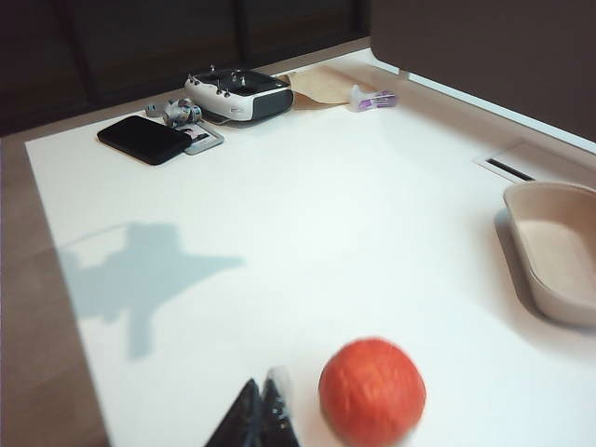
Depth of the remote controller at x=237, y=96 minus depth of the lunchbox at x=559, y=247? Roughly is fine.
Approx. 23 centimeters.
Estimate the distance between the camera and the black phone at x=143, y=140. Roughly is fine.
Approx. 69 centimeters.
Find the distance between the surface at x=479, y=49 and the camera. Roughly is fine.
Approx. 70 centimeters.
